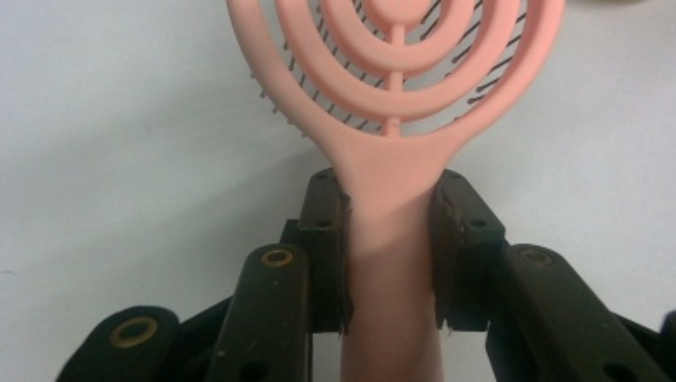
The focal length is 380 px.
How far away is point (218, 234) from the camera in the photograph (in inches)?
5.48

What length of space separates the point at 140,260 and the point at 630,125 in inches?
7.66

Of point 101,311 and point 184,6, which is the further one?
point 184,6

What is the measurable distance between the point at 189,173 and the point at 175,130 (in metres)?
0.02

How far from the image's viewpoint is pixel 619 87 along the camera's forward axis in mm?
147

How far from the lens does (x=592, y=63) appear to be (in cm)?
14.9

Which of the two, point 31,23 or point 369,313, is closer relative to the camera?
point 369,313

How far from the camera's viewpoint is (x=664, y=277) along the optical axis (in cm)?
13.4

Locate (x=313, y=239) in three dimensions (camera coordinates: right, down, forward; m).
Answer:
(-0.004, 0.009, 0.068)

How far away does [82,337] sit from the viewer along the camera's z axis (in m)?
0.13

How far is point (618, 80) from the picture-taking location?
148mm

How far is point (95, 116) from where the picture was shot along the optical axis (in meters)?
0.15

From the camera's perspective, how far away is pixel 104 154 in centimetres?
14.5

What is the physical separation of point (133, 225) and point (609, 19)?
0.21 m

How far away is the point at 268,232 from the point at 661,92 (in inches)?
6.54

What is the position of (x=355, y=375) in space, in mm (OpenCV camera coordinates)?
(4, 39, 80)

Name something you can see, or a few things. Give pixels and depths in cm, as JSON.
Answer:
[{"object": "pink hairbrush", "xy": [396, 90], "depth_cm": 7.5}]

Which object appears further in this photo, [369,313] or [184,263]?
[184,263]
